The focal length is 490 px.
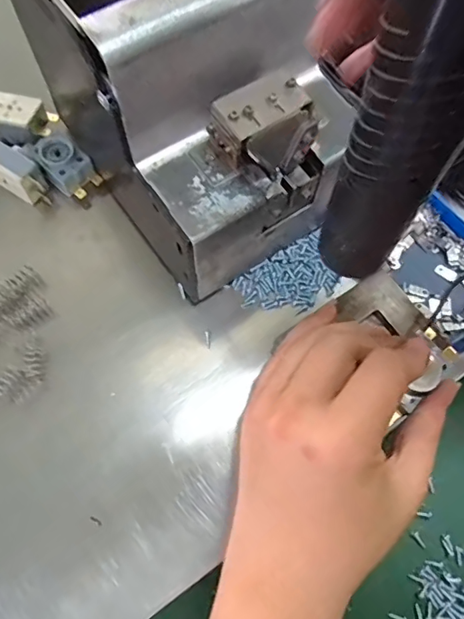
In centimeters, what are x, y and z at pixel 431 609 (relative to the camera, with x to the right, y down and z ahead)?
(10.9, 16.4, 27.0)

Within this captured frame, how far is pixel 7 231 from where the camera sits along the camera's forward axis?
0.332 metres

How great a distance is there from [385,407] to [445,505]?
126mm

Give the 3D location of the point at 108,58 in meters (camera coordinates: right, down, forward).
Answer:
(-0.049, -0.100, 0.197)

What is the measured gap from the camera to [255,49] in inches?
9.37

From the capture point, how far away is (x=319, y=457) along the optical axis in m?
0.199

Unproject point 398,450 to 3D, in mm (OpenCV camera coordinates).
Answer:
(79, 67, 235)

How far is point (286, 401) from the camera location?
214 mm

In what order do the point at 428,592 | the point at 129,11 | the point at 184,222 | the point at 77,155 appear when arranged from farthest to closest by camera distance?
the point at 77,155 → the point at 428,592 → the point at 184,222 → the point at 129,11

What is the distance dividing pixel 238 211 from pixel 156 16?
0.089 meters

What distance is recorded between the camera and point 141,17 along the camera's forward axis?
20.1 centimetres

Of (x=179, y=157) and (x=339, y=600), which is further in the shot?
(x=179, y=157)

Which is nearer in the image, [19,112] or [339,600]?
[339,600]

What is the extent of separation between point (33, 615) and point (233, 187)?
0.237 meters

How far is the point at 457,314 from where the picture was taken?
0.306 m

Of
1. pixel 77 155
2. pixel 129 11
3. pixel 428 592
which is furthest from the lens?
pixel 77 155

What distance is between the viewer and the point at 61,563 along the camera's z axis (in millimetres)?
257

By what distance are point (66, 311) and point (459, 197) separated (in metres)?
0.274

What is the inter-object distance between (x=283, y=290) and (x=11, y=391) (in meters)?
0.170

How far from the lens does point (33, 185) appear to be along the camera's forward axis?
32.1cm

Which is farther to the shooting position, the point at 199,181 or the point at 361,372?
the point at 199,181

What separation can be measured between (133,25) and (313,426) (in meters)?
0.179

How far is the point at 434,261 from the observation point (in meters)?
0.323
